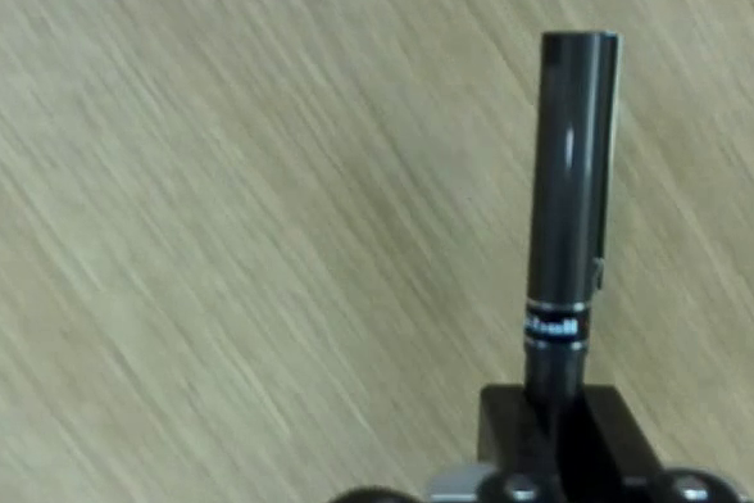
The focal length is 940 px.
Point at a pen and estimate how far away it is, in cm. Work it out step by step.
Position in the image: (571, 173)
Opposite edges: (556, 424), (581, 32)
Apparent size = √((581 − 556)² + (424 − 32)²) = 393 px
Physical size ≈ 6.3 cm
Distance from the camera = focal length × physical size / apparent size = 940 × 6.3 / 393 = 15.1 cm
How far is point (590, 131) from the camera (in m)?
0.14
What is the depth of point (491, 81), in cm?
16.2
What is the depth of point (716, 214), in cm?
16.6
